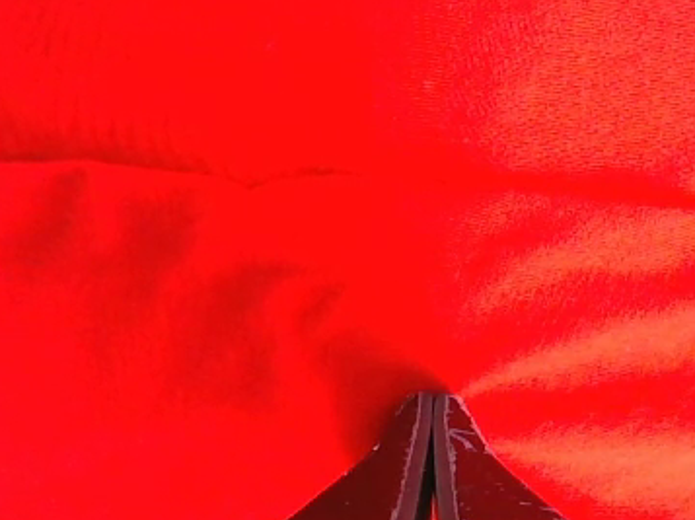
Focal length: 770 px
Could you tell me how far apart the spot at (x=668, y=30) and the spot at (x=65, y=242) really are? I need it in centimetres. 10.1 cm
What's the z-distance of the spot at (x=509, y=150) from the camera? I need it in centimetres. Its depth is about 12.2 cm.
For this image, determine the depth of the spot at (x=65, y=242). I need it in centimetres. 12.9 cm or so.
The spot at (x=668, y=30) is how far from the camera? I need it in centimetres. 11.8 cm or so.
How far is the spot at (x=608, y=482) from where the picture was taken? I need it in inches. 5.5 in.
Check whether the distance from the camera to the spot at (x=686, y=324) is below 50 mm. No.
